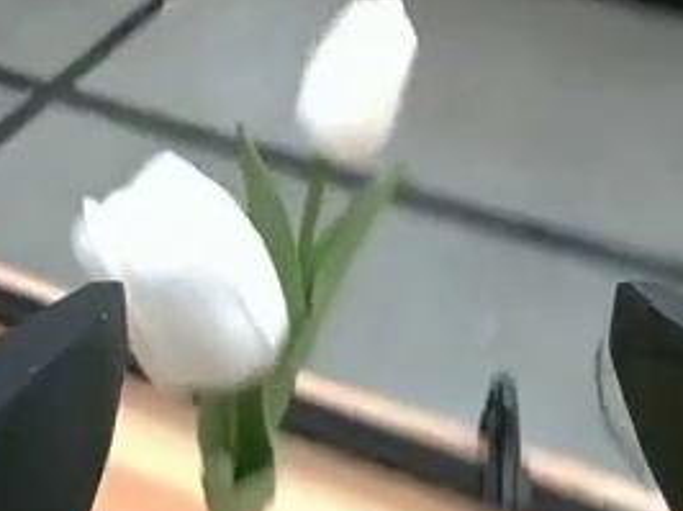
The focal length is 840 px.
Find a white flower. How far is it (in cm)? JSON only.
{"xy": [358, 65], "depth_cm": 21.8}
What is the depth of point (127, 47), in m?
2.37
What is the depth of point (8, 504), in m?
0.07
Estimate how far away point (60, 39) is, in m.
2.38
